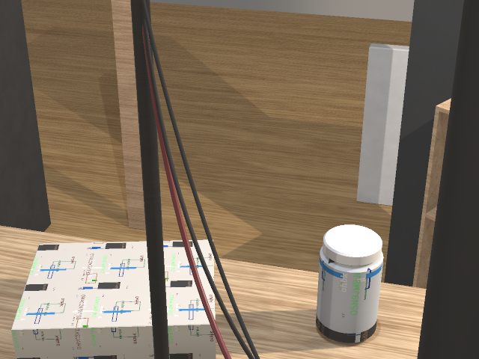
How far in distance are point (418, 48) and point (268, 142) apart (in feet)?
4.871

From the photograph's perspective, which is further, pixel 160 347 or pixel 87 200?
pixel 87 200

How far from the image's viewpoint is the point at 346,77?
415.6cm

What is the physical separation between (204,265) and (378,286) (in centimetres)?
34.3

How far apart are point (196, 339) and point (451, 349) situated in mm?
439

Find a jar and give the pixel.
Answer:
(349, 283)

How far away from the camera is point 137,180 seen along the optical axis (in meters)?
2.753

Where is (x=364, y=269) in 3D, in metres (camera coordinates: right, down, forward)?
(0.133, 0.096, 0.850)

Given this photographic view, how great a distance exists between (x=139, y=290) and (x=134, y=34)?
37.9 centimetres

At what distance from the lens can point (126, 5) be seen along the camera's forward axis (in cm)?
245.6

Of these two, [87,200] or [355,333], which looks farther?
[87,200]

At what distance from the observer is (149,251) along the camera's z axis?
27.47 inches

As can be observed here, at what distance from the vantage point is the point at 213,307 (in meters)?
0.871

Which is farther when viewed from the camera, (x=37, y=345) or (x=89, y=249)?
(x=89, y=249)

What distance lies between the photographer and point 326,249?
861 mm

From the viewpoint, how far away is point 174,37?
4719 mm

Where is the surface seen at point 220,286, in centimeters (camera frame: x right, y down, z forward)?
(-2.4, 13.4, 99.8)

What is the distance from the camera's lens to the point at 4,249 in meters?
1.071
